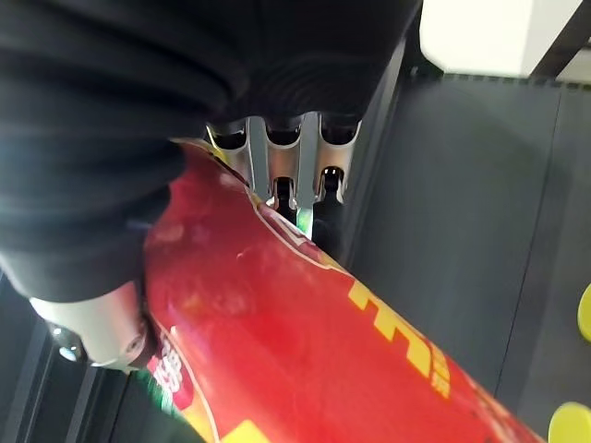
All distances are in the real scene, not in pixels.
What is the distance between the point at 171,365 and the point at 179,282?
0.02 meters

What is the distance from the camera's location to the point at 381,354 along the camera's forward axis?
2.70 inches

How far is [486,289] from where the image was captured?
473 mm

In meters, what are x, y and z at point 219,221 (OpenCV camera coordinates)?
(-0.018, -0.004, 0.084)

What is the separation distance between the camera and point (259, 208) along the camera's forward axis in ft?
0.30

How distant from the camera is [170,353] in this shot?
76 millimetres

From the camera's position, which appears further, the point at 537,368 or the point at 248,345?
the point at 537,368

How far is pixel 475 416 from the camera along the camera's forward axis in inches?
2.58

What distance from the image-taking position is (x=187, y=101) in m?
0.06

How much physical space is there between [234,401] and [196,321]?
0.02 meters

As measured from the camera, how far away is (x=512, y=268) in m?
0.47

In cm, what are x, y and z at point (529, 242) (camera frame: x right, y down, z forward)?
(39.8, 1.0, 46.5)

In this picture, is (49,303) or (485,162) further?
(485,162)

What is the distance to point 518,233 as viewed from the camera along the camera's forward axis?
471mm

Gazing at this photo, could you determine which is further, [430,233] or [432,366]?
[430,233]

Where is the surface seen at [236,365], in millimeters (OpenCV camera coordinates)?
(-10, 30, 67)

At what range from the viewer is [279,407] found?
0.06 meters

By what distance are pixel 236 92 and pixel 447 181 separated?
1.773ft

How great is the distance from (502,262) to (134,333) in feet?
1.84

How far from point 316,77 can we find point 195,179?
0.146 feet

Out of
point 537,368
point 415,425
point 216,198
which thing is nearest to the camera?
point 415,425

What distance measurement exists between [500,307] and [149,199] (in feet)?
1.85

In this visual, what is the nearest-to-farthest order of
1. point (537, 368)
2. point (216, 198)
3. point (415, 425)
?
point (415, 425), point (216, 198), point (537, 368)
